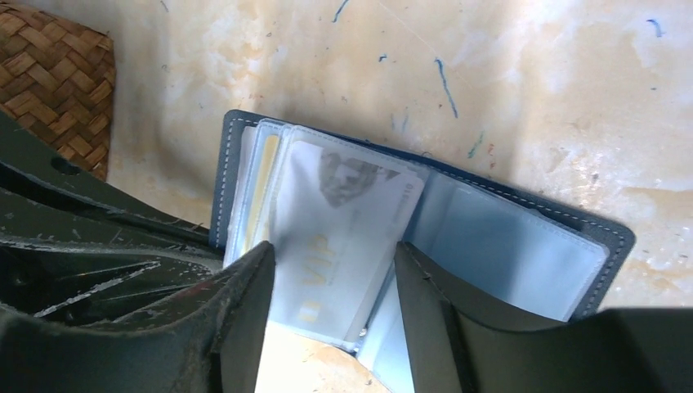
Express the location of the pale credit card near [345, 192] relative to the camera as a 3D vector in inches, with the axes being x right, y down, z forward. (0.0, -0.1, 5.3)
